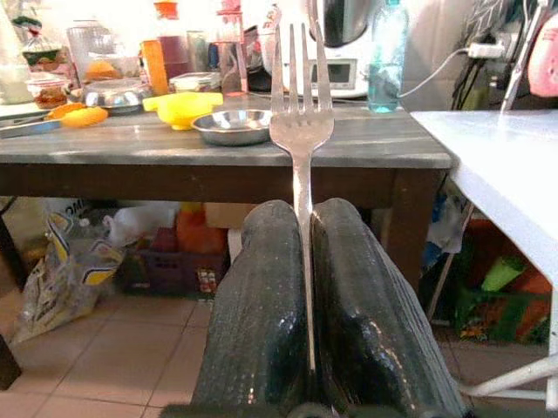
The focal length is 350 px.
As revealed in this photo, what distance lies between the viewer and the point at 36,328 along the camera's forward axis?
1118 mm

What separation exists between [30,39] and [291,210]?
124.5cm

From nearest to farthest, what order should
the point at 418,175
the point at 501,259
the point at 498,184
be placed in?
the point at 498,184 → the point at 418,175 → the point at 501,259

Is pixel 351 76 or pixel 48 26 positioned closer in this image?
pixel 351 76

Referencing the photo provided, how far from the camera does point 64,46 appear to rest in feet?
3.535

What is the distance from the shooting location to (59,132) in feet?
2.236

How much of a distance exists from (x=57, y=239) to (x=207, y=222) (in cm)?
44.5

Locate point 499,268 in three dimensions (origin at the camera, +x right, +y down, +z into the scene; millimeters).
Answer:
(526, 152, 824)

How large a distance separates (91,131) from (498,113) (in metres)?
0.785

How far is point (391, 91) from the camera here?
2.288 feet

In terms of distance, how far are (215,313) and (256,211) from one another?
36 millimetres

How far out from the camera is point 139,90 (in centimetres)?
81.0

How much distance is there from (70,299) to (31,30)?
31.70 inches

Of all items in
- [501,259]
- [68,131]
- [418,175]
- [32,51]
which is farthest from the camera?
[32,51]

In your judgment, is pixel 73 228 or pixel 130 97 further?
pixel 73 228

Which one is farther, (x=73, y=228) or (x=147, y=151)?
(x=73, y=228)

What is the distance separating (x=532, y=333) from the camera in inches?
35.19

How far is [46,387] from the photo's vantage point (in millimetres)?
968

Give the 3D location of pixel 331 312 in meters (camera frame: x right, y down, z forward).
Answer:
(0.010, 0.020, 0.064)

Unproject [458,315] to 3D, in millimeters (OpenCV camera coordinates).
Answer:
(483, 297, 929)

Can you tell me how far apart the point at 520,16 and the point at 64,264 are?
133.4 centimetres

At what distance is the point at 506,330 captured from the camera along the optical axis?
907 mm

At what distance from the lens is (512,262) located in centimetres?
81.8
